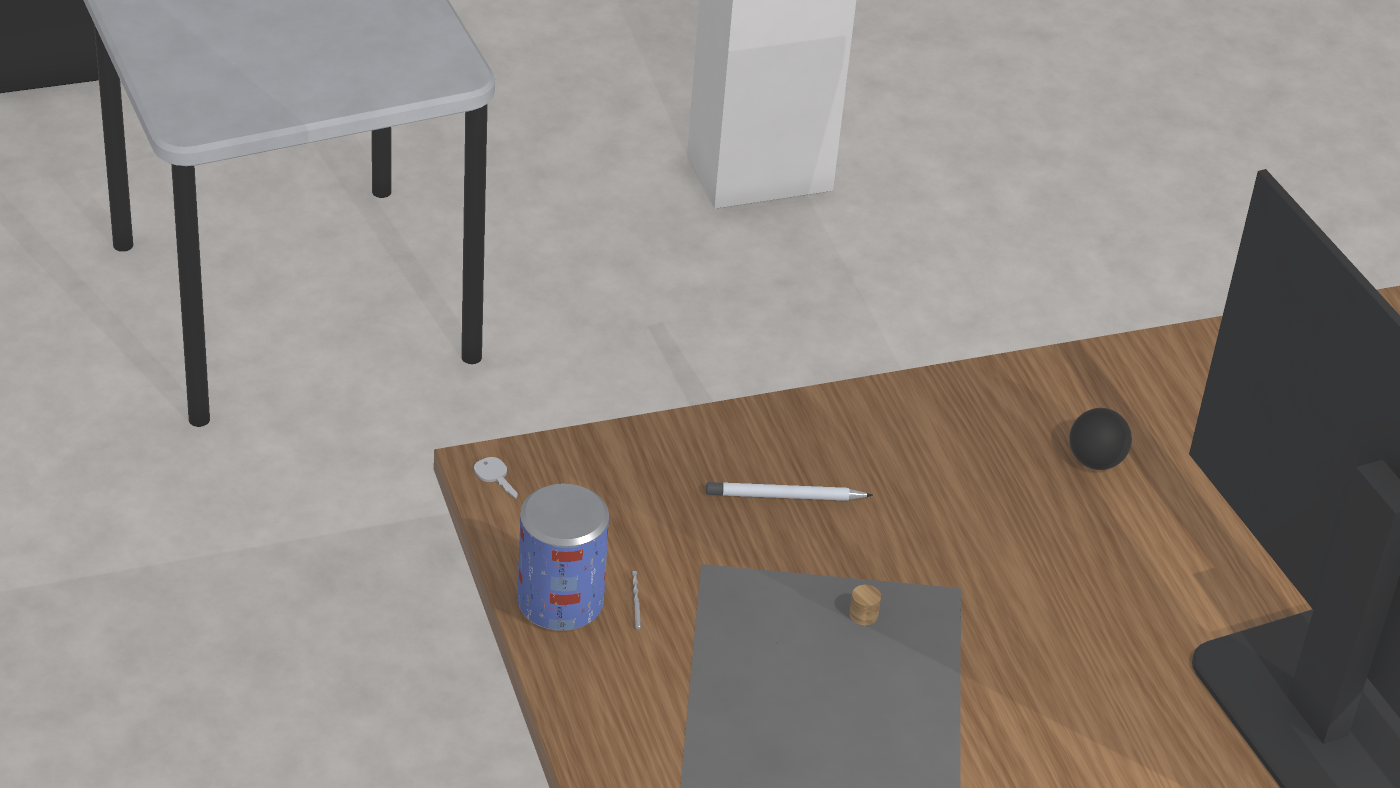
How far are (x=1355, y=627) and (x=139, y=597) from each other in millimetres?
1765

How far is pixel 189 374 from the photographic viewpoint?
383.1cm

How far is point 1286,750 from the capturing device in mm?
2463

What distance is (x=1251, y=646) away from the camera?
2.55 metres

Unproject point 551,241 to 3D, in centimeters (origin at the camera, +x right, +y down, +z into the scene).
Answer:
(-21.1, -21.7, 422.1)

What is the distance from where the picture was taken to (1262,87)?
181.69 inches

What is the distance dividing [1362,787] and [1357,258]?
1.99m

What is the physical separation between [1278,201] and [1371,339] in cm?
14.8

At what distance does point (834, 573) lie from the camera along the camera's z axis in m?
2.60

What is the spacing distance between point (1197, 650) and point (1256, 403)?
0.22 meters

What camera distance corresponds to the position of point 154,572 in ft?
12.11

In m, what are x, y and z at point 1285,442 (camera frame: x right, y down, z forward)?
(0.487, 0.040, 2.466)

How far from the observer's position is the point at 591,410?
3.96 meters

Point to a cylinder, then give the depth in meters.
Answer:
(865, 604), 2.535 meters

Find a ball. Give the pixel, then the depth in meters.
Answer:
[1100,438], 2.677 meters

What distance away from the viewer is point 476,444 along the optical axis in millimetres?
2686

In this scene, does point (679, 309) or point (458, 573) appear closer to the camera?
point (458, 573)

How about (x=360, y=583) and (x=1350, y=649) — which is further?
(x=360, y=583)
